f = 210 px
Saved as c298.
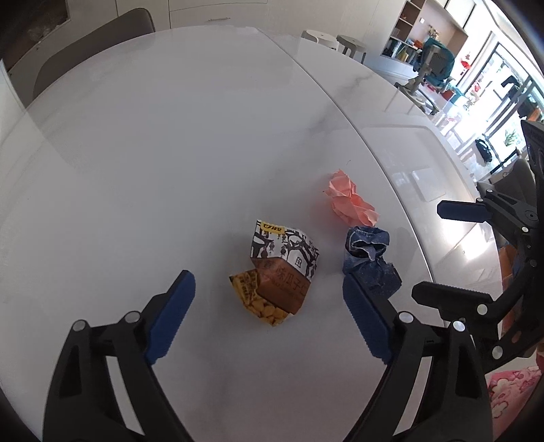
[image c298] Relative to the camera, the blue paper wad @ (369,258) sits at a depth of twelve centimetres.
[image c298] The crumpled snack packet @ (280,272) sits eleven centimetres from the camera.
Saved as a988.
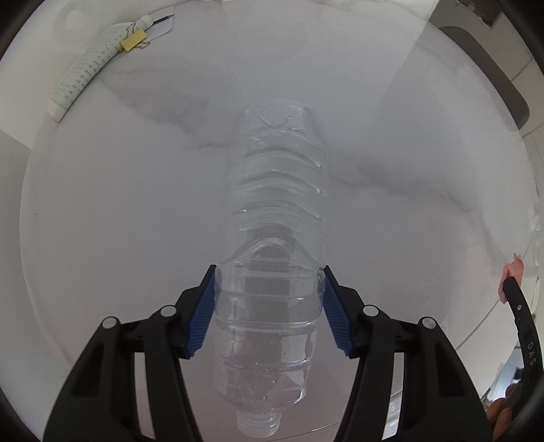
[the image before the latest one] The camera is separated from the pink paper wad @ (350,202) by fourteen centimetres.
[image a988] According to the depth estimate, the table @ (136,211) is seventeen centimetres from the camera.
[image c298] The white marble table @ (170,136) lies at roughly seventeen centimetres from the camera.
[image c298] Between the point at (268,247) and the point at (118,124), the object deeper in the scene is the point at (118,124).
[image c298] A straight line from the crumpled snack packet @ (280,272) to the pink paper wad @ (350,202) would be seven centimetres long.
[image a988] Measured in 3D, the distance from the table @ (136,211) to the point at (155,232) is three centimetres.
